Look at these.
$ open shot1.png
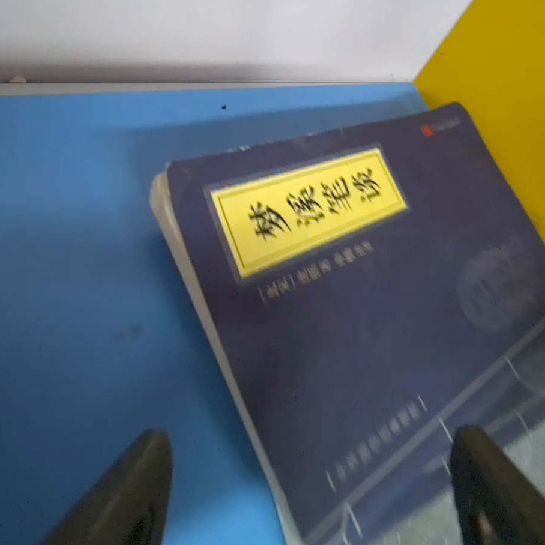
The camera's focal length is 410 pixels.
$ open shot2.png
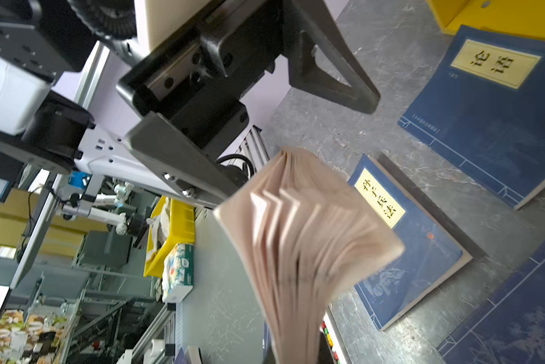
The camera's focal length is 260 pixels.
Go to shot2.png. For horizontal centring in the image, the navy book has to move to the left.
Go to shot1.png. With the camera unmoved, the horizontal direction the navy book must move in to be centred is left.
